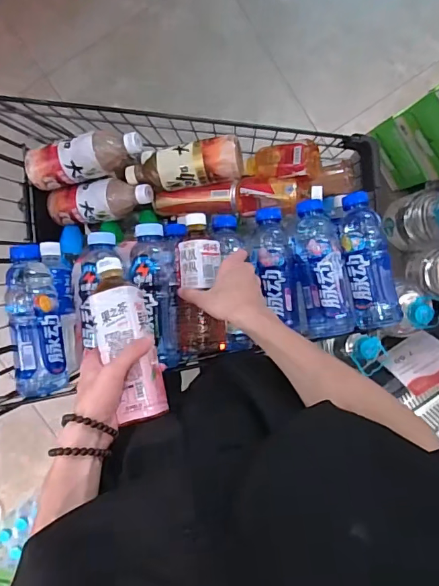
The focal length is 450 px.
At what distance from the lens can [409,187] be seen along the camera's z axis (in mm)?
1491

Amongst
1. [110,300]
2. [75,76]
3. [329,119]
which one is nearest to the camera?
[110,300]

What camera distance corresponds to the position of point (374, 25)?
153.8cm

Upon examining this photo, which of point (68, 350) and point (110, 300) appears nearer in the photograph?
point (110, 300)

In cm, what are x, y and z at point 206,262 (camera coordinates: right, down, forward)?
(-1.9, -4.4, 65.5)

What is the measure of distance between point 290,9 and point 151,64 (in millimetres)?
488

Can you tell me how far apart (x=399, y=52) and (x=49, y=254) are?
4.749 ft

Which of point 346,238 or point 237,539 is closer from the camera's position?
point 237,539

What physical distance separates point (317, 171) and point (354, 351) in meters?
0.60

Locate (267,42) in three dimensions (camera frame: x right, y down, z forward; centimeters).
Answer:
(15.7, -81.8, 148.3)

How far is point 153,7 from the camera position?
4.872ft

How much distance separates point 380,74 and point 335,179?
1023mm

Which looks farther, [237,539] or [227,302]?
[227,302]

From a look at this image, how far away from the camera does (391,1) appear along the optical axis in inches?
59.58

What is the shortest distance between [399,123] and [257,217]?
81.2cm

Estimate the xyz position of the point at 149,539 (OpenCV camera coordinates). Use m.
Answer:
(-0.046, 0.161, 0.296)

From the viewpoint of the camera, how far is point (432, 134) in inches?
47.70

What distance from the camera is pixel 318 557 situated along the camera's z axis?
26.6 cm

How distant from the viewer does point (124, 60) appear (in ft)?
4.66

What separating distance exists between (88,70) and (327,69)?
2.618ft

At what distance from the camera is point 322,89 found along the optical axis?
157.0 cm

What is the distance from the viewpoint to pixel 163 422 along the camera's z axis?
1.670ft

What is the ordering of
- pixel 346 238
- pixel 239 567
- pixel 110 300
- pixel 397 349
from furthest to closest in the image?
pixel 397 349, pixel 346 238, pixel 110 300, pixel 239 567
